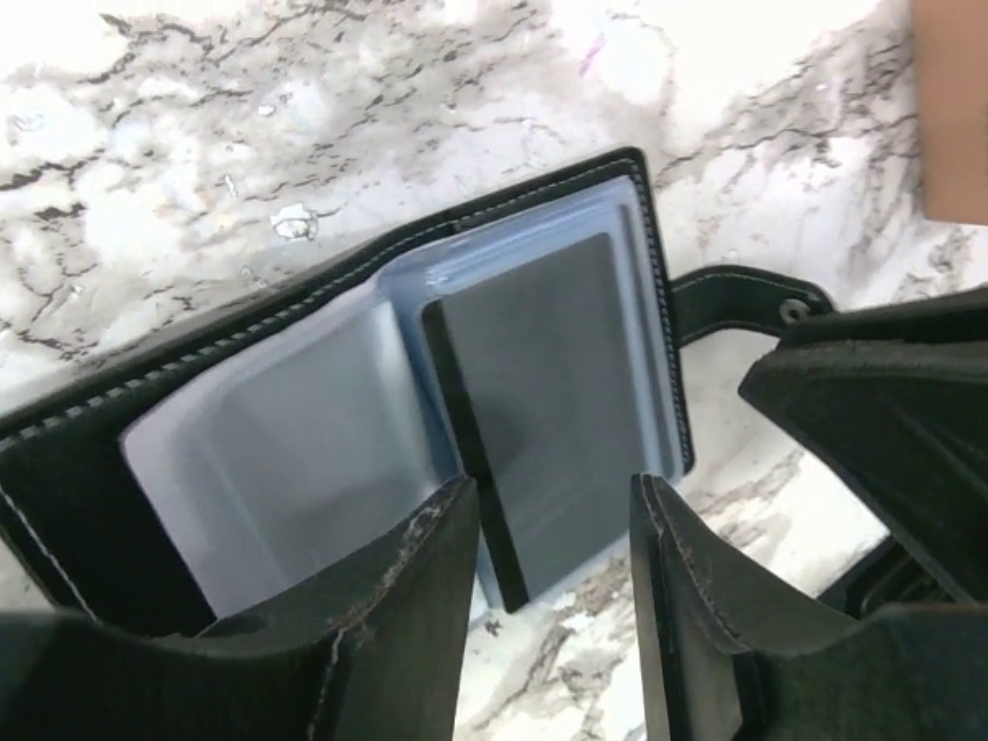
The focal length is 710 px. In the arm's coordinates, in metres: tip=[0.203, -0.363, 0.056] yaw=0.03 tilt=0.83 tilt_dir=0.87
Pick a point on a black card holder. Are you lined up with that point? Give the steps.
Black card holder: at (38, 465)
Going straight down, the gripper lands at: (495, 454)
Gap right in the image ≈ -0.086 m
Gap up in the image ≈ 0.015 m
Image right, in the arm's axes = (cos(yaw), sin(yaw)) = (cos(0.03), sin(0.03)) = (1.000, 0.030)
Image up, in the arm's axes = (-sin(yaw), cos(yaw)) = (-0.030, 1.000)
Move = gap right · image right + gap up · image up = -0.086 · (1.000, 0.030) + 0.015 · (-0.030, 1.000) = (-0.086, 0.012) m
New position = tip + move = (0.203, -0.363) + (-0.086, 0.012) = (0.117, -0.351) m
Length of the move = √((-0.086)² + 0.012²) = 0.087 m
Lined up (within 0.02 m)? 0.087 ≥ 0.02, so no
